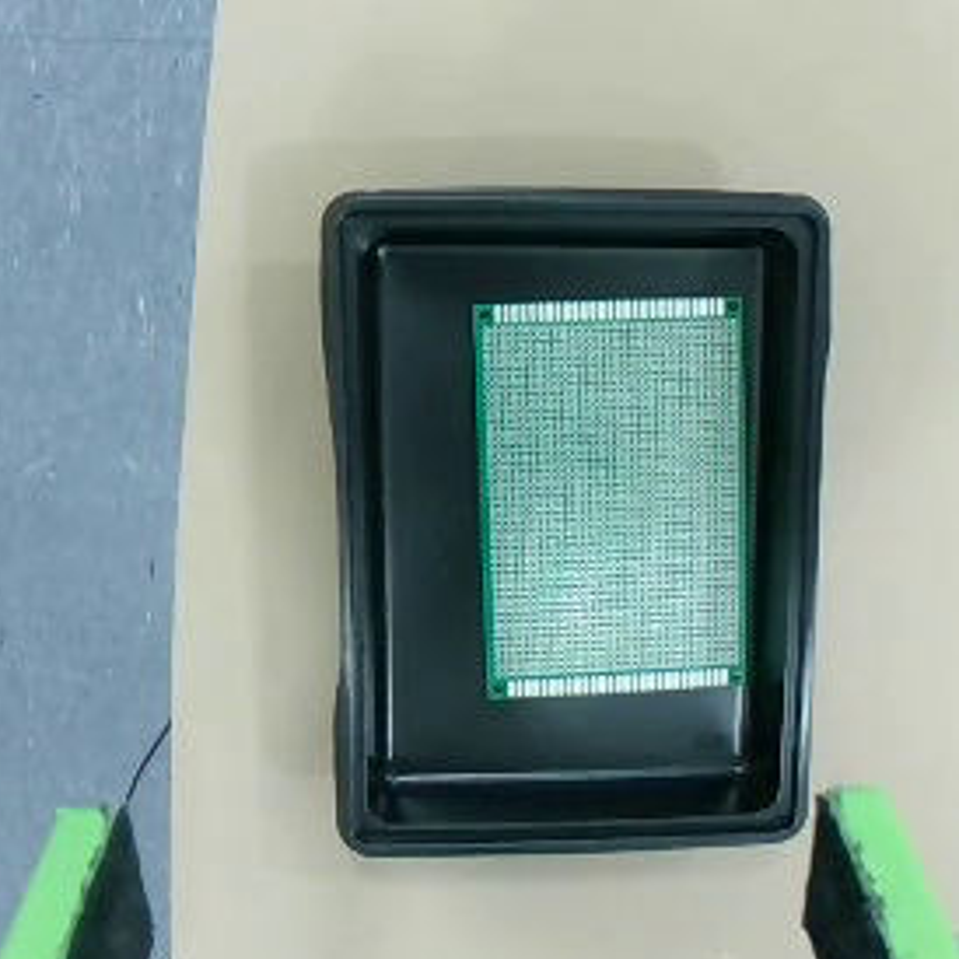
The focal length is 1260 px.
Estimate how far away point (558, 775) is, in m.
0.382
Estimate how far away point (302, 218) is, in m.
0.360
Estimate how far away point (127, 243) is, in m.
1.209
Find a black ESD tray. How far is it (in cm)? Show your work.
Pixel: (449, 768)
Endpoints: (573, 195), (588, 849)
Span in the image = sqrt((588 - 573)**2 + (849 - 195)**2) = 654 px
Real span ~ 18.7 cm
Depth = focal length * real span / span in the image = 1260 * 18.7 / 654 = 36.0 cm
